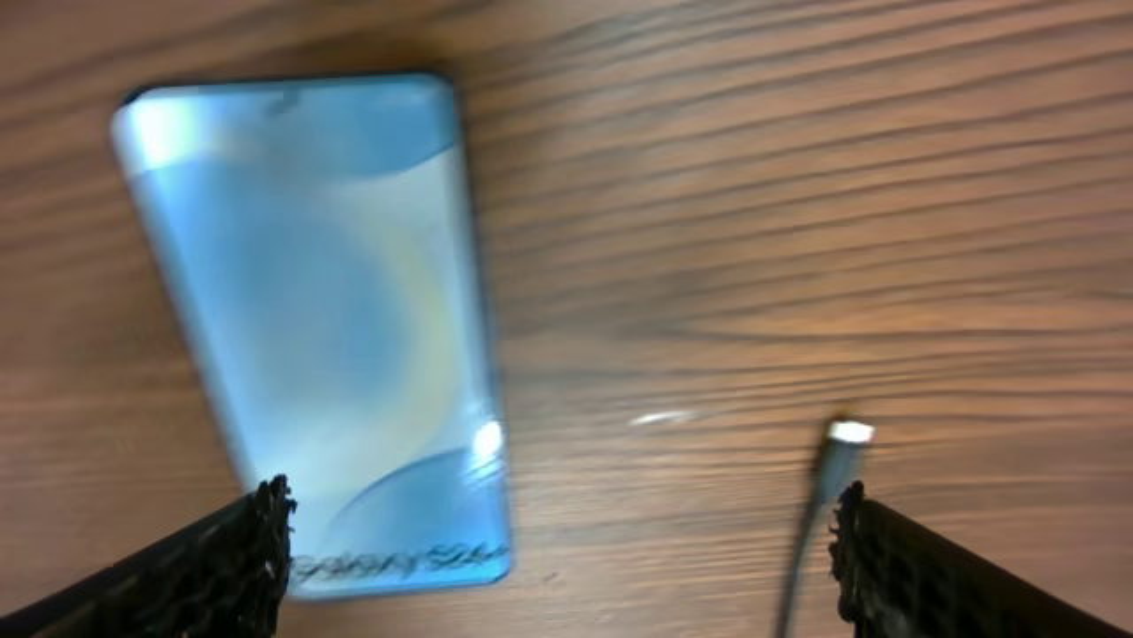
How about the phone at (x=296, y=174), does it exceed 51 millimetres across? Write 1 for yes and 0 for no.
1
